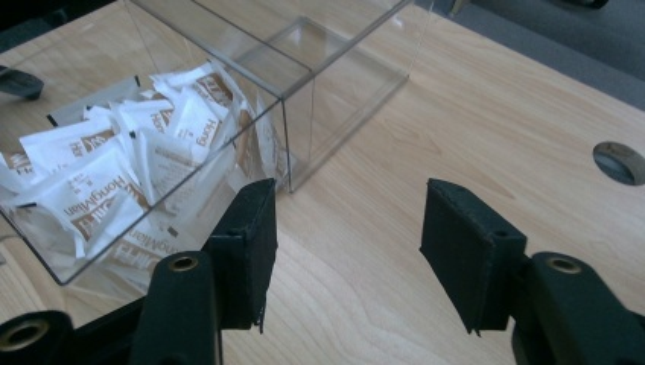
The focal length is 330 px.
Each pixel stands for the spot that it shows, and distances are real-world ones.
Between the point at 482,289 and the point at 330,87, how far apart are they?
0.562 ft

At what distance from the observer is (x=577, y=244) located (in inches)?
10.24

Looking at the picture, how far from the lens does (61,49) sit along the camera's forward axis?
1.141ft

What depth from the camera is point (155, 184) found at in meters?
0.194

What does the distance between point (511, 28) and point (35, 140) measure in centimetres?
164.5

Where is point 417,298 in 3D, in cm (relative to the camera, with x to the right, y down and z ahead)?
(6.9, 8.2, 23.4)

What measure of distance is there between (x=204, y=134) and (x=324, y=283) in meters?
0.135

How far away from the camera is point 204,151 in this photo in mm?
226

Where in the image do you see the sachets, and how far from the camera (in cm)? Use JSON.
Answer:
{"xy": [114, 175], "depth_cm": 19.7}

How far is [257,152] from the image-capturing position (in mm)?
231

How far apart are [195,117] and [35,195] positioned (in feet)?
0.324

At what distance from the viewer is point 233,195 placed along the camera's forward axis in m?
0.220

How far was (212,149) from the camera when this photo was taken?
23.0 centimetres

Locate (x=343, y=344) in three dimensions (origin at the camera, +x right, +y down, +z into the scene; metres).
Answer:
(0.015, 0.106, 0.217)

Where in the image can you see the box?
[335,52]

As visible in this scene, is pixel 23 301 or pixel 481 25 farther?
pixel 481 25

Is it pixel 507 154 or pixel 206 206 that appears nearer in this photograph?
pixel 206 206

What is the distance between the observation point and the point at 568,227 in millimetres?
267

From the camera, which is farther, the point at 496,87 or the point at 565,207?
the point at 496,87
